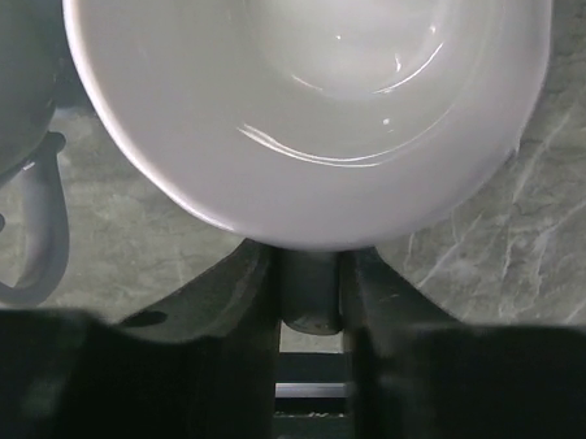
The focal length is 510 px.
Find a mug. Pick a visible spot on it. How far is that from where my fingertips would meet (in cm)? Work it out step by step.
Where the fingertips would meet: pixel (315, 226), depth ≈ 14.9 cm
Mug: pixel (309, 33), depth ≈ 12.6 cm
Forward = object depth - fingertip depth = 12.6 - 14.9 = -2.3 cm
Right of the fingertips ≈ -0.1 cm
Down from the fingertips ≈ -5.0 cm
Total distance = √(forward² + right² + down²) = √((-2.3)² + (-0.1)² + (-5.0)²) = 5.5 cm
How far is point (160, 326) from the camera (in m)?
0.071
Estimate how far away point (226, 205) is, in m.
0.109
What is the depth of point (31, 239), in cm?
14.9
